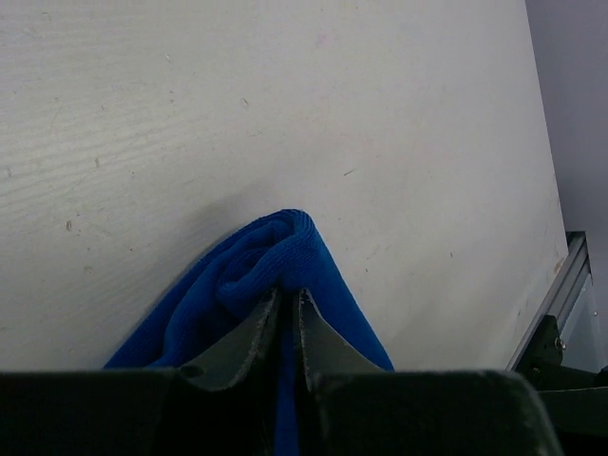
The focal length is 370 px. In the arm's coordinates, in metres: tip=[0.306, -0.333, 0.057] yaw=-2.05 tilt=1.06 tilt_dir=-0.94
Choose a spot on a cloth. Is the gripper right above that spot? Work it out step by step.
Cloth: at (256, 271)
Where the gripper would land: (232, 283)
Error right in the picture ≈ -0.015 m, after correcting for the viewing angle (in raw pixels, the point is right of the landing spot)
Error up in the picture ≈ 0.009 m
Picture right, in the arm's axes = (cos(yaw), sin(yaw)) = (cos(-2.05), sin(-2.05)) = (-0.461, -0.887)
Picture up, in the arm's axes = (-sin(yaw), cos(yaw)) = (0.887, -0.461)
Move = error right × picture right + error up × picture up = -0.015 × (-0.461, -0.887) + 0.009 × (0.887, -0.461) = (0.015, 0.009) m
Goal = tip + move = (0.306, -0.333) + (0.015, 0.009) = (0.321, -0.324) m
Length of the move = √(0.015² + 0.009²) = 0.017 m
Lined up (within 0.02 m)? 0.017 < 0.02, so yes
